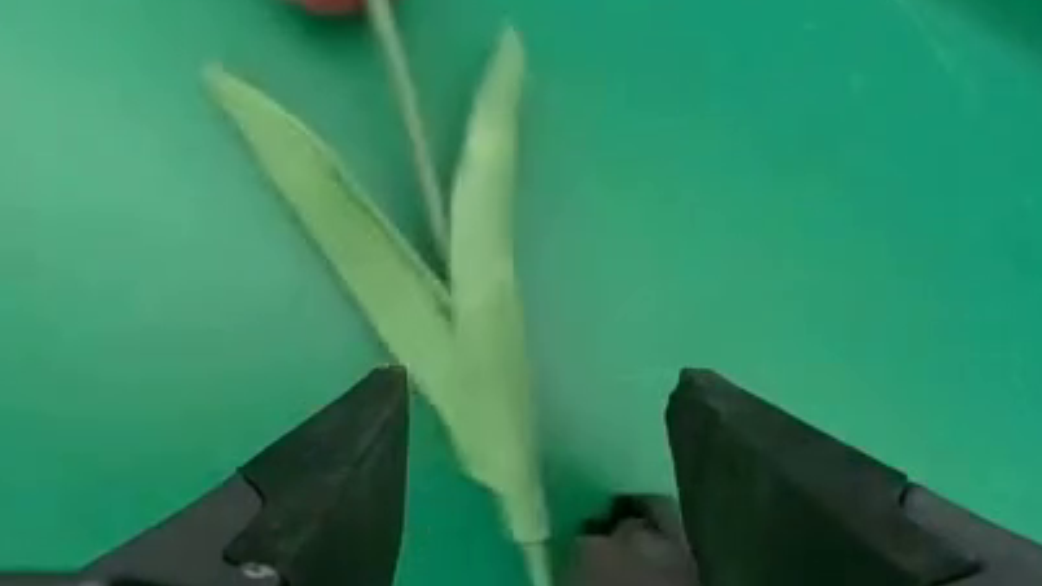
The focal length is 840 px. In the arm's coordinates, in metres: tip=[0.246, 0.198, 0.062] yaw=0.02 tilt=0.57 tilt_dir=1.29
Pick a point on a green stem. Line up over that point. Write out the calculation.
Green stem: at (537, 558)
Spot straight below the gripper: (437, 411)
Error right in the picture ~ 0.021 m
Error up in the picture ~ -0.029 m
Picture right, in the arm's axes = (cos(yaw), sin(yaw)) = (cos(0.02), sin(0.02)) = (1.000, 0.020)
Picture up, in the arm's axes = (-sin(yaw), cos(yaw)) = (-0.020, 1.000)
Move = error right * picture right + error up * picture up = 0.021 * (1.000, 0.020) + (-0.029) * (-0.020, 1.000) = (0.022, -0.029) m
New position = tip + move = (0.246, 0.198) + (0.022, -0.029) = (0.268, 0.169) m
Length of the move = sqrt(0.022**2 + (-0.029)**2) = 0.036 m
Lined up already (within 0.02 m)? 0.036 >= 0.02, so no
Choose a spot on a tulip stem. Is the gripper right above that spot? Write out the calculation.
Tulip stem: at (382, 14)
Spot straight below the gripper: (437, 411)
Error right in the picture ~ -0.011 m
Error up in the picture ~ 0.082 m
Picture right, in the arm's axes = (cos(yaw), sin(yaw)) = (cos(0.02), sin(0.02)) = (1.000, 0.020)
Picture up, in the arm's axes = (-sin(yaw), cos(yaw)) = (-0.020, 1.000)
Move = error right * picture right + error up * picture up = -0.011 * (1.000, 0.020) + 0.082 * (-0.020, 1.000) = (-0.013, 0.082) m
New position = tip + move = (0.246, 0.198) + (-0.013, 0.082) = (0.233, 0.280) m
Length of the move = sqrt((-0.013)**2 + 0.082**2) = 0.083 m
Lined up (within 0.02 m)? 0.083 >= 0.02, so no
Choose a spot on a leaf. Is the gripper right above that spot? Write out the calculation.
Leaf: at (491, 413)
Spot straight below the gripper: (437, 411)
Error right in the picture ~ 0.010 m
Error up in the picture ~ 0.000 m
Picture right, in the arm's axes = (cos(yaw), sin(yaw)) = (cos(0.02), sin(0.02)) = (1.000, 0.020)
Picture up, in the arm's axes = (-sin(yaw), cos(yaw)) = (-0.020, 1.000)
Move = error right * picture right + error up * picture up = 0.010 * (1.000, 0.020) + 0.000 * (-0.020, 1.000) = (0.010, 0.000) m
New position = tip + move = (0.246, 0.198) + (0.010, 0.000) = (0.256, 0.198) m
Length of the move = sqrt(0.010**2 + 0.000**2) = 0.010 m
Lined up (within 0.02 m)? 0.010 < 0.02, so yes
